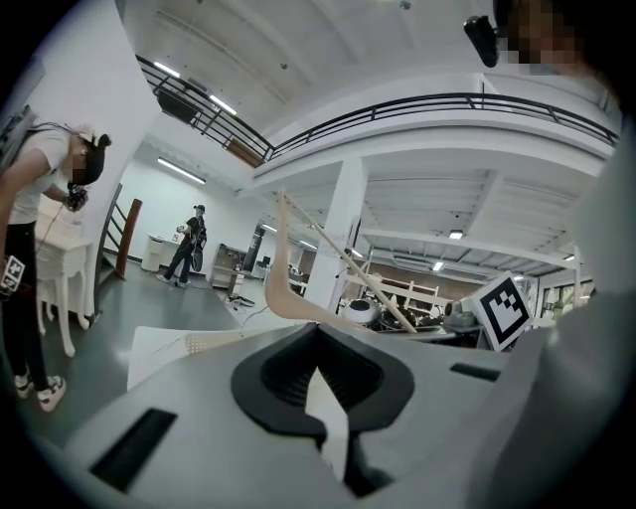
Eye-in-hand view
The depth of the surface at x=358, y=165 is 55 inches.
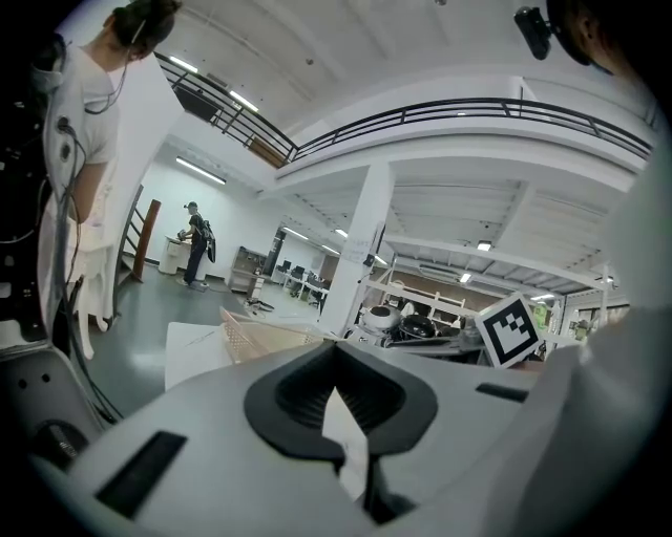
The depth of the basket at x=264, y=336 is 19 inches.
